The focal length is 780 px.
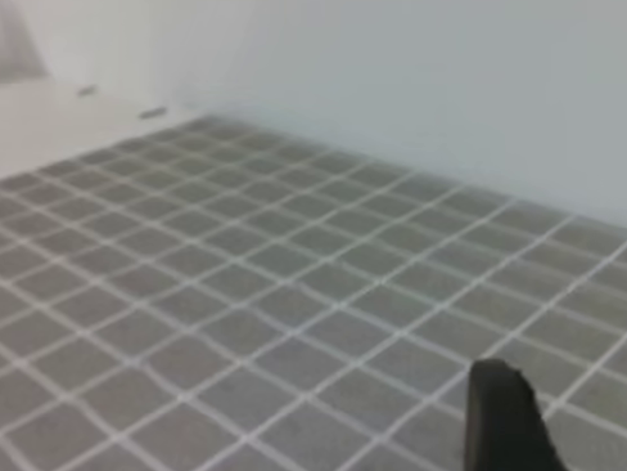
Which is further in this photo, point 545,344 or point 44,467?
point 545,344

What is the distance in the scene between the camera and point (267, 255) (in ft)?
1.723

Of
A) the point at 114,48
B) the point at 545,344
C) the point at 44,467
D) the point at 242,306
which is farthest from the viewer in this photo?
the point at 114,48

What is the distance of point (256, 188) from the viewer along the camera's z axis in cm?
63.8

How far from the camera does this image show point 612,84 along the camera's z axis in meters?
0.526

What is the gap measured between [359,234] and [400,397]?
0.616 feet

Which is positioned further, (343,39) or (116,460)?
(343,39)

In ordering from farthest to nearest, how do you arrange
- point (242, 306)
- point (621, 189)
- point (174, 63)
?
point (174, 63)
point (621, 189)
point (242, 306)

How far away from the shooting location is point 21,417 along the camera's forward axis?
14.92 inches

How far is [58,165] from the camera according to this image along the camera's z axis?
2.321 feet

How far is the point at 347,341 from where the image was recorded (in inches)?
16.82

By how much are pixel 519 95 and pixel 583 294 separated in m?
0.176

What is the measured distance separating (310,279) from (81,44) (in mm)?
620

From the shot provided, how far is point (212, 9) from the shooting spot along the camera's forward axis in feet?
2.568

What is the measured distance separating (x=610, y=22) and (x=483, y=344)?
9.47 inches

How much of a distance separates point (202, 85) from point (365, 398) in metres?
0.534

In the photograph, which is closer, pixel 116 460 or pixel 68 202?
pixel 116 460

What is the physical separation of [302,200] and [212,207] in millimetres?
70

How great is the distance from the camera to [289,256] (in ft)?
1.713

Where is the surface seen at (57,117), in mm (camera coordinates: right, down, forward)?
(-283, -130, 874)

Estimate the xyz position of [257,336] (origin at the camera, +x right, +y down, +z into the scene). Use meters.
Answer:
(-0.031, 0.056, 0.435)

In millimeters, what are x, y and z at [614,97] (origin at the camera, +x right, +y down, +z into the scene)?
(202, -93, 527)

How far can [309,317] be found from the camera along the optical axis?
1.481 ft
